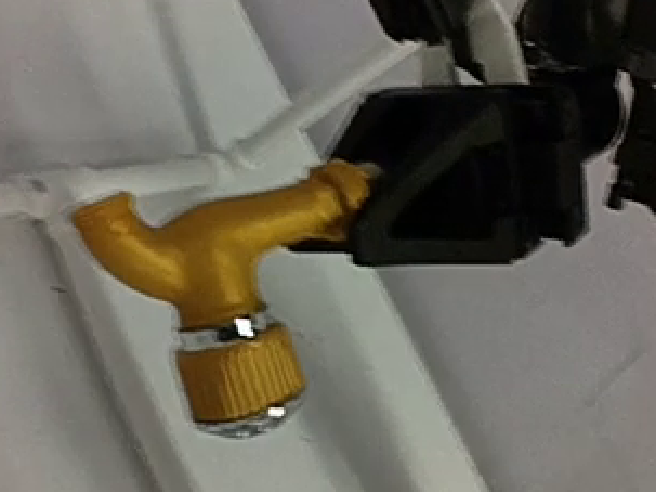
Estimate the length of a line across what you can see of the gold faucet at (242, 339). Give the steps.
Physical size ≈ 7.1 cm
Edge pixels: (221, 200), (256, 431)
Apparent size = sqrt((256 - 221)^2 + (431 - 200)^2) = 234 px
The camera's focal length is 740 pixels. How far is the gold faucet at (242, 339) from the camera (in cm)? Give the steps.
Distance = focal length * physical size / apparent size = 740 * 7.1 / 234 = 22.5 cm
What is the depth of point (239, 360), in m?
0.21
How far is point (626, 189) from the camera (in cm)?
33.6
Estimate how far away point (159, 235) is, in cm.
21.1
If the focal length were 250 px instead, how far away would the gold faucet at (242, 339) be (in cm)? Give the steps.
Distance = focal length * physical size / apparent size = 250 * 7.1 / 234 = 7.6 cm
